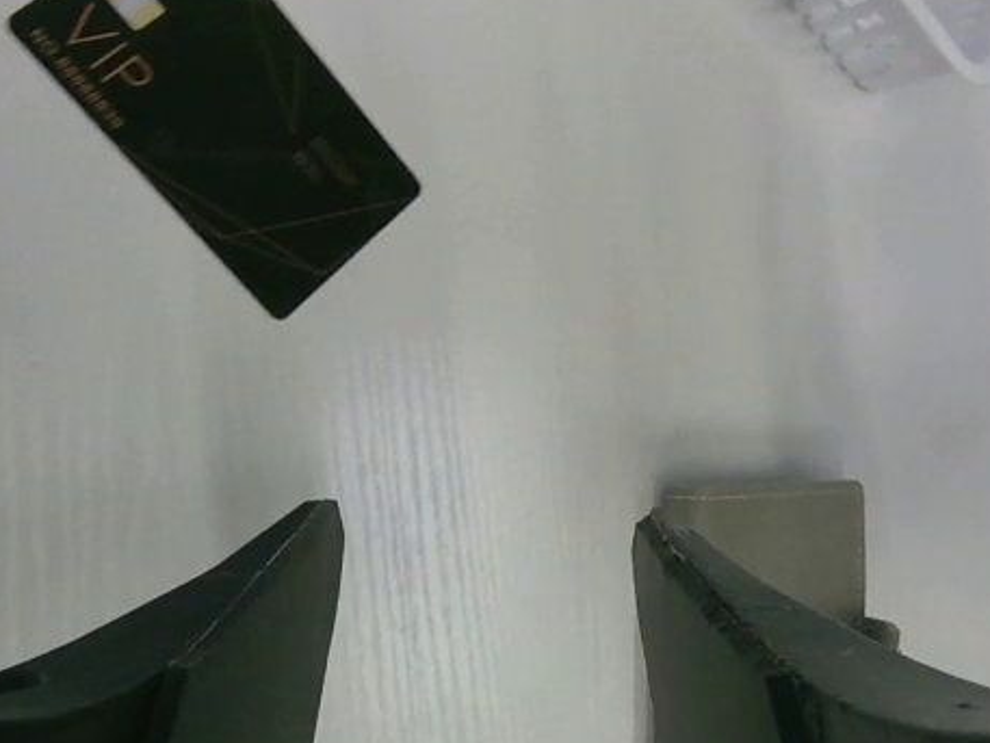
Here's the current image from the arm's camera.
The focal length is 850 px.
Pushing the black credit card at 165,35 rightward: does that bring it nearer the image centre? yes
Suppose two grippers wait at opposite side edges of the image. Which one, left or right, has the shorter reach to the black credit card at 165,35? left
